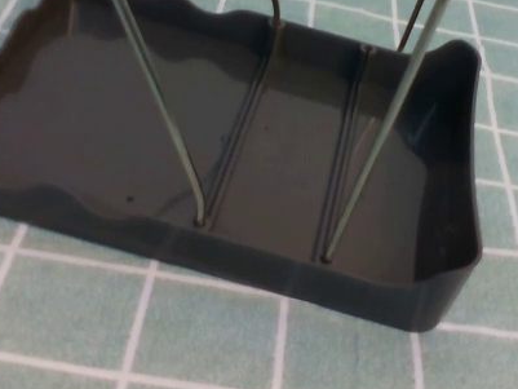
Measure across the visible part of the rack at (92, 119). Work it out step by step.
Actual size ≈ 22.2 cm
Opposite edges: (16, 22), (478, 60)
Size in pixels = √((478 − 16)² + (60 − 22)²) = 464 px
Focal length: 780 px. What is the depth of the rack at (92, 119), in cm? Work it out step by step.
Depth = focal length × actual size ÷ size in pixels = 780 × 22.2 ÷ 464 = 37.3 cm
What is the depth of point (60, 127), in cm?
34.7
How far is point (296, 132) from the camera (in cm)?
38.2
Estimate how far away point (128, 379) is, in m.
0.271
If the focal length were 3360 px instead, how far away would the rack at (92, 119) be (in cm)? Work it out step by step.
Depth = focal length × actual size ÷ size in pixels = 3360 × 22.2 ÷ 464 = 160.8 cm
